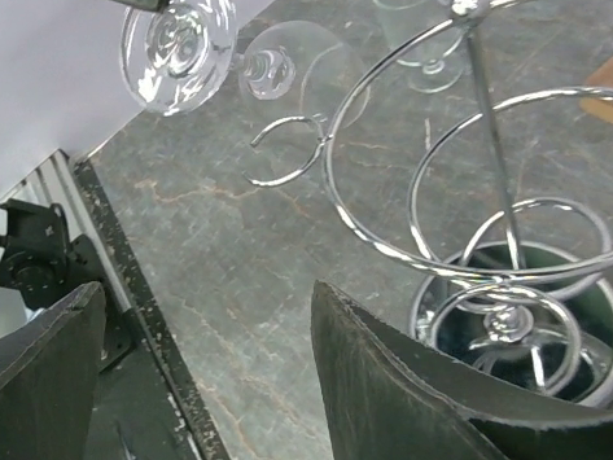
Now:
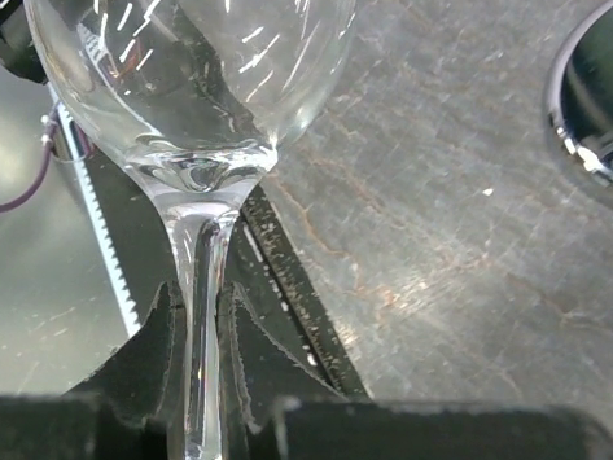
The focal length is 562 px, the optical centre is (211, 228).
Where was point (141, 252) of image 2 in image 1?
[100, 458]
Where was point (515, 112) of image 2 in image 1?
hidden
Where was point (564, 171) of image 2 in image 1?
hidden
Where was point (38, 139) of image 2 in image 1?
hidden
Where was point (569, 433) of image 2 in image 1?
on the gripper
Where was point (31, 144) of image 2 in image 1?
hidden
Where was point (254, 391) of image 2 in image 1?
on the gripper
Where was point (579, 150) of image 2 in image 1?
hidden
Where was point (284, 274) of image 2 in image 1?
out of view
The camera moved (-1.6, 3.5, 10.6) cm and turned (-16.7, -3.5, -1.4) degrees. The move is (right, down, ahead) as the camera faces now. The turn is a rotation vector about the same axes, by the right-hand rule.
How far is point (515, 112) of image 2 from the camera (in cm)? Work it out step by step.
Same point in image 1: hidden, so can't triangulate
Estimated depth ≈ 34.5 cm
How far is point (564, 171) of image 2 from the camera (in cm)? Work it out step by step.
Same point in image 1: hidden, so can't triangulate
Estimated depth ≈ 32.1 cm
